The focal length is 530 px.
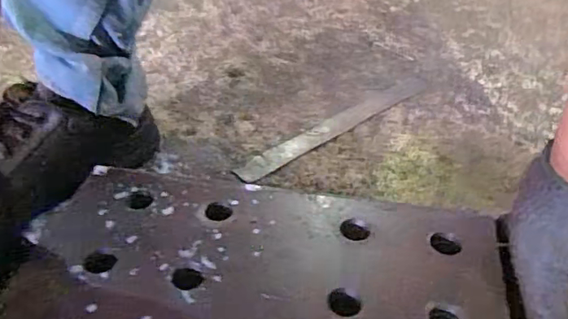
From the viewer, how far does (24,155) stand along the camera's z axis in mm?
483

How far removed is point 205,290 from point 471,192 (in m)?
0.335

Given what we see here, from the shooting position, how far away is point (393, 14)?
0.916 m

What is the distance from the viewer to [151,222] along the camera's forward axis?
45.9cm

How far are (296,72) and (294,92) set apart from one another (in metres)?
0.041

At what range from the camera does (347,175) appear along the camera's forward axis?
0.611m

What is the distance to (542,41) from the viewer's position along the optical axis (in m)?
0.885

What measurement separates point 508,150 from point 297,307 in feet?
1.331

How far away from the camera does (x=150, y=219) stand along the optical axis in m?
0.463

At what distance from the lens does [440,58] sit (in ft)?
2.676

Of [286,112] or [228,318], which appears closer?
[228,318]

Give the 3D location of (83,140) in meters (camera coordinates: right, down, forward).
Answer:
(-0.196, -0.019, 0.520)

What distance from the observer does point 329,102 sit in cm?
69.6

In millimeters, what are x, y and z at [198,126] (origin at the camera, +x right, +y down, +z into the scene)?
(-106, -41, 659)

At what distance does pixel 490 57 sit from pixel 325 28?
0.262 metres

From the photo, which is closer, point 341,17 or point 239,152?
point 239,152

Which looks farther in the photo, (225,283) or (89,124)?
(89,124)

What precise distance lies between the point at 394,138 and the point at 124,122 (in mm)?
323

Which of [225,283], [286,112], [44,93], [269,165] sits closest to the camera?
[225,283]

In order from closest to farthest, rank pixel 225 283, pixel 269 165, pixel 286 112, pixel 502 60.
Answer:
pixel 225 283, pixel 269 165, pixel 286 112, pixel 502 60

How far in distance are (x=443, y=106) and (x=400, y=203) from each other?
0.693 ft

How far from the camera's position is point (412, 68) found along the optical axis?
784 mm

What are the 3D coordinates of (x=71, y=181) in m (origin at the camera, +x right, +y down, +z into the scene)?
(-0.203, 0.021, 0.509)
